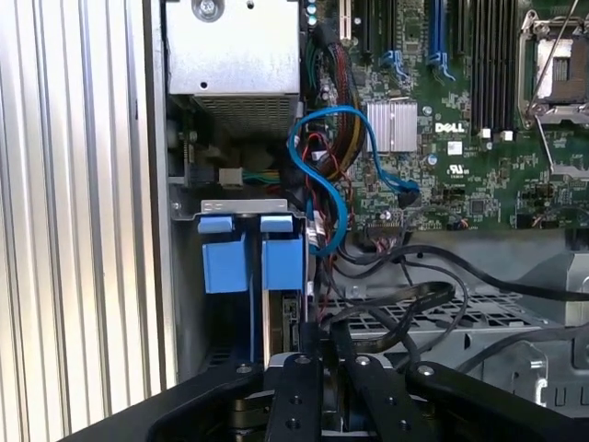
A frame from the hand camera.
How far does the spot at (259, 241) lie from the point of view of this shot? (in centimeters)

19.6 cm or so.

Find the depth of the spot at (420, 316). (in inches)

Roughly 11.3 in.

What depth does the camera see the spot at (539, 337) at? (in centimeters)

Somewhere near 22.3 cm.

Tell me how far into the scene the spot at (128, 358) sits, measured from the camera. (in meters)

Around 0.344 m.

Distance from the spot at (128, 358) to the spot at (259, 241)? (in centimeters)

roughly 23.5 cm

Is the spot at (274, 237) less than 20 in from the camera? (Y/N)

Y.

